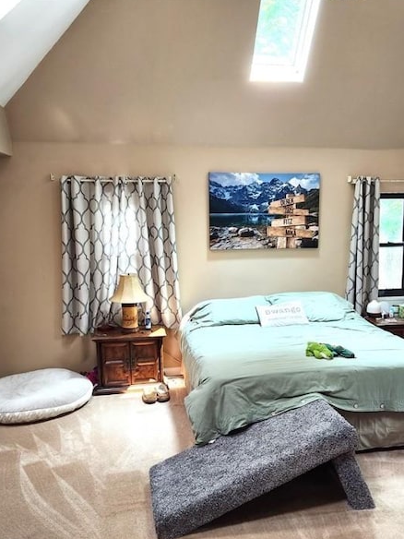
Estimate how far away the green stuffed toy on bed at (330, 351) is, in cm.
394.7
